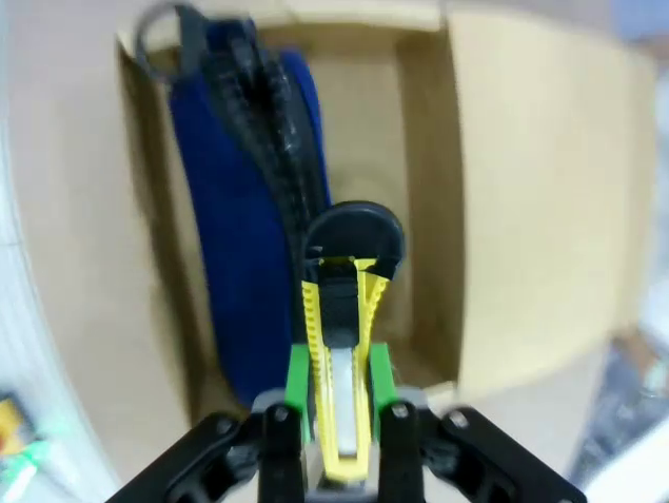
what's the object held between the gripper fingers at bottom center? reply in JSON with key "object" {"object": "utility knife"}
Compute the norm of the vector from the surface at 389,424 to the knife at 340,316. 4.1 cm
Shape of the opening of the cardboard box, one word Rectangular
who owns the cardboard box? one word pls Unknown
